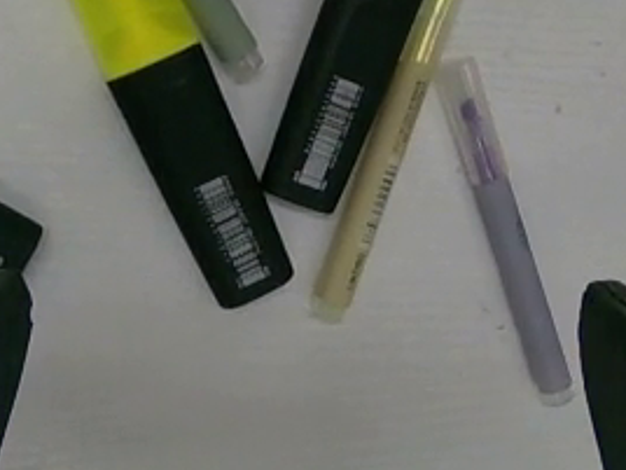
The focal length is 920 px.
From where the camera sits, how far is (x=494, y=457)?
306 millimetres

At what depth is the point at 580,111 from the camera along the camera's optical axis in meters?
0.294

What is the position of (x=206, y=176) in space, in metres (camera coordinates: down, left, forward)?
(-0.016, 0.029, 0.250)

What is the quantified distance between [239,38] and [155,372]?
99 mm

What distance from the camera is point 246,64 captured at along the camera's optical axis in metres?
0.261

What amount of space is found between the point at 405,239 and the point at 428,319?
27 millimetres

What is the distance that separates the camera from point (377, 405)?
0.291m

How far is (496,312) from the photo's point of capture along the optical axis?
0.297m

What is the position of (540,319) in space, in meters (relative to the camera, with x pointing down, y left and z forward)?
(0.027, -0.074, 0.297)

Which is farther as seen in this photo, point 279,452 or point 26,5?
point 279,452

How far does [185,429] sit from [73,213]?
2.84 inches

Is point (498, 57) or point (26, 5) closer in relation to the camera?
point (26, 5)

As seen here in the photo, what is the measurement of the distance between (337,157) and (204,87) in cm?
4.3

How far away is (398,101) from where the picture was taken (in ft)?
0.878

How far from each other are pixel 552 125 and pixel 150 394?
15.1cm

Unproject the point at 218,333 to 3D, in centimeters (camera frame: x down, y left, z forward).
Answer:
(2.9, 2.8, 27.2)

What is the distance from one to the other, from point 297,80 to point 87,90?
5.8cm

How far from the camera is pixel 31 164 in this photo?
0.249 m

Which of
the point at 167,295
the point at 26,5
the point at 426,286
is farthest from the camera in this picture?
the point at 426,286

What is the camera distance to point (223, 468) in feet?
0.917

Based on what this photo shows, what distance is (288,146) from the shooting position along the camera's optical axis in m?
0.259

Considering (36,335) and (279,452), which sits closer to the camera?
(36,335)

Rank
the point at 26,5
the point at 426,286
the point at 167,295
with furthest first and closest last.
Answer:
the point at 426,286 > the point at 167,295 > the point at 26,5
